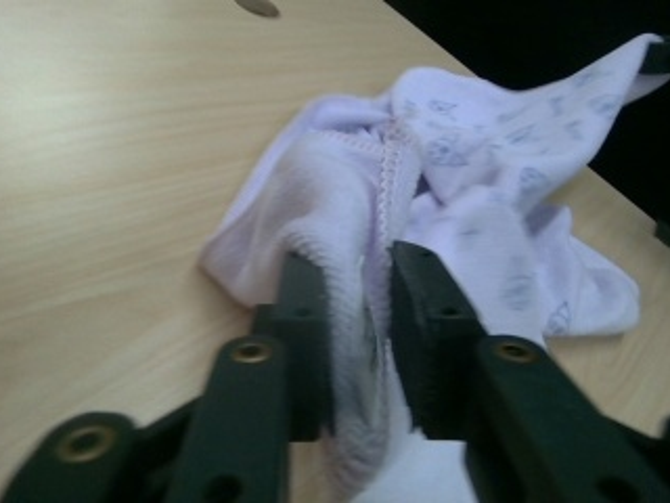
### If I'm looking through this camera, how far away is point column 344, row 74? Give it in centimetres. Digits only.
44

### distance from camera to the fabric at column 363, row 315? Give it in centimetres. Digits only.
10

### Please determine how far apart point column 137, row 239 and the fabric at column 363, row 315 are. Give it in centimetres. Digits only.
16

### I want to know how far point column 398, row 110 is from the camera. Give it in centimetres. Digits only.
36

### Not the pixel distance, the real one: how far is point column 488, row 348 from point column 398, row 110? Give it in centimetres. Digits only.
31

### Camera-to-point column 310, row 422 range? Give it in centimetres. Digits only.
8

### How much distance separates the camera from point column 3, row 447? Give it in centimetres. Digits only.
15

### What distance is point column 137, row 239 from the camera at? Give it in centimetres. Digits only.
22

